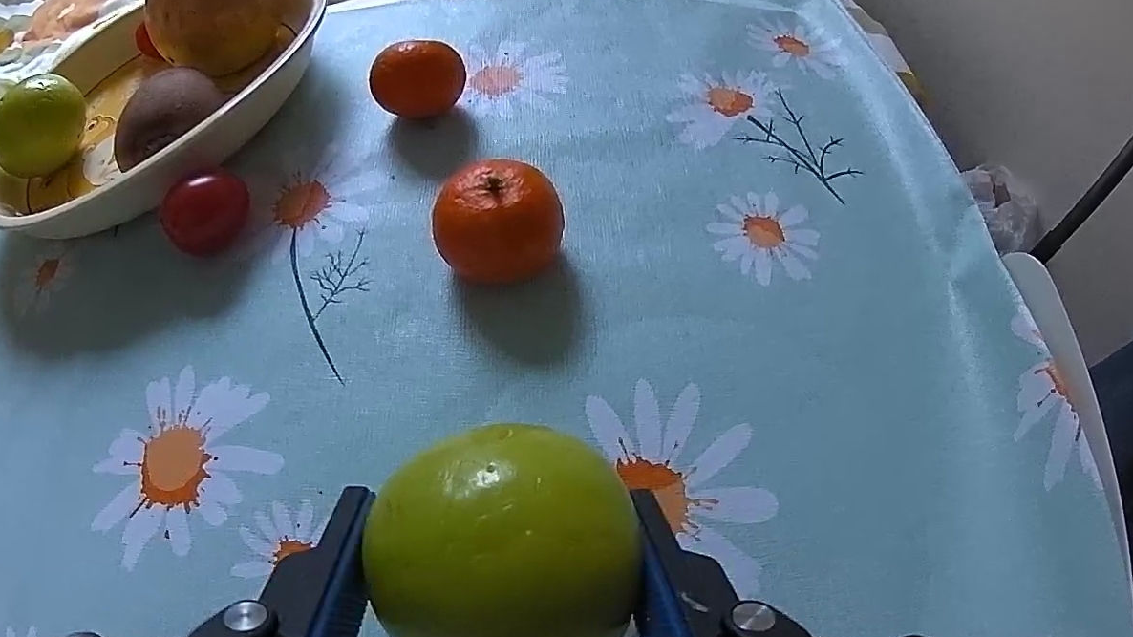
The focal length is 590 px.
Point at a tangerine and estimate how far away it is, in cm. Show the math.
Location: (500, 219)
Endpoints: (432, 221), (564, 221)
Span in the image = 564 - 432 = 132 px
Actual span ≈ 3.7 cm
Depth = focal length × actual span / span in the image = 590 × 3.7 / 132 = 16.5 cm
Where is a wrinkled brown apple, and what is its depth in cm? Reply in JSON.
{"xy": [213, 8], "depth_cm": 19.9}
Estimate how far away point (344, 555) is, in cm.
9.2
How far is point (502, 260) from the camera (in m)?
0.158
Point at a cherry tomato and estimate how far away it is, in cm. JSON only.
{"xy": [203, 210], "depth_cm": 17.7}
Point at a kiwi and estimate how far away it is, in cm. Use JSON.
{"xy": [170, 102], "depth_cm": 18.0}
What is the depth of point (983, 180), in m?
0.511
